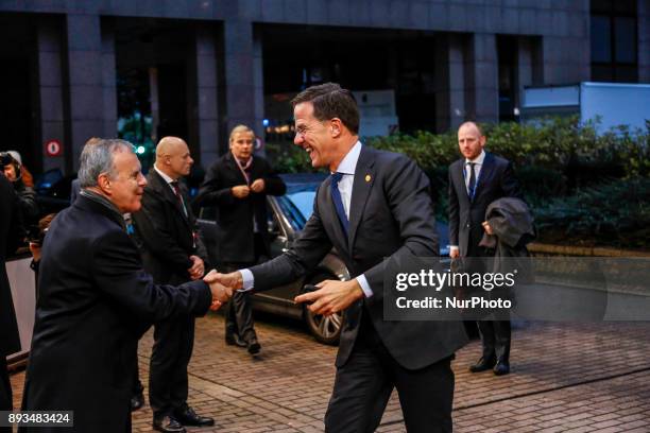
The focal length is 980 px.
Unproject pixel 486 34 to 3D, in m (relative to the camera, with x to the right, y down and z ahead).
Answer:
(5.71, -6.43, 34.66)

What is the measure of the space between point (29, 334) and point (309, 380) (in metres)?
2.66

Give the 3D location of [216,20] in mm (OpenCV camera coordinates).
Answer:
(-3250, -5850, 29328)

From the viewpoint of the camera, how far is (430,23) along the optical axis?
33.5 m

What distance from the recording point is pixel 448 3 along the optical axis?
33.8 m

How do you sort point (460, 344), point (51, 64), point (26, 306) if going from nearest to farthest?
point (460, 344), point (26, 306), point (51, 64)

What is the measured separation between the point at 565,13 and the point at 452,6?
5.55 metres

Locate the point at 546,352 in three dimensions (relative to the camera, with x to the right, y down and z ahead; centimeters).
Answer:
(210, 129, 931)

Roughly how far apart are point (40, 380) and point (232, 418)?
3.25 metres

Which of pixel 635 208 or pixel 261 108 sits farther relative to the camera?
pixel 261 108

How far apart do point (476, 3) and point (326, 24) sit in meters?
6.02

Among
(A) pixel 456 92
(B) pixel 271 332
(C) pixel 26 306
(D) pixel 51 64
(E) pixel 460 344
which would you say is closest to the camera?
(E) pixel 460 344

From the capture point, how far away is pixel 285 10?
3072cm

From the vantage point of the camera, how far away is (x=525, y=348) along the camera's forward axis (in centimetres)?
957

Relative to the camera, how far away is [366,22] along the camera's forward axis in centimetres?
3231

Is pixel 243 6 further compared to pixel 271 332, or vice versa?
pixel 243 6

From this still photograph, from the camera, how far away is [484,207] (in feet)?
27.9

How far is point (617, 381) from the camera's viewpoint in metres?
8.05

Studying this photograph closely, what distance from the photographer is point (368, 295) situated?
416 cm

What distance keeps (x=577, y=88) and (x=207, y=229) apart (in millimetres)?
13221

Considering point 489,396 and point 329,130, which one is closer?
point 329,130

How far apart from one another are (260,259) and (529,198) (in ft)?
18.5

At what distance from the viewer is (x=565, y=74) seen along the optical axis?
37125mm
